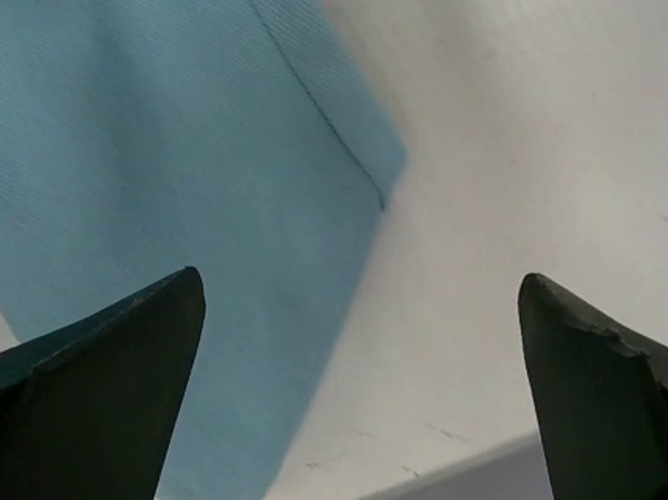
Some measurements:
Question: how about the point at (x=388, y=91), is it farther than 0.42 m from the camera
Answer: no

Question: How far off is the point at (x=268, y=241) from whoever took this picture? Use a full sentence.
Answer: From the viewpoint of this photo, the point at (x=268, y=241) is 0.218 m away.

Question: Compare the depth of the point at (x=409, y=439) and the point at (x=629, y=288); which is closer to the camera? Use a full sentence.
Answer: Of the point at (x=409, y=439) and the point at (x=629, y=288), nearest the camera position is the point at (x=629, y=288).

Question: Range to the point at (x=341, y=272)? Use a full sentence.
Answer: The photo places the point at (x=341, y=272) at a depth of 0.223 m.

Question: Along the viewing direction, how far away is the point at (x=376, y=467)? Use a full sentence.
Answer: The z-distance from the camera to the point at (x=376, y=467) is 0.285 m.

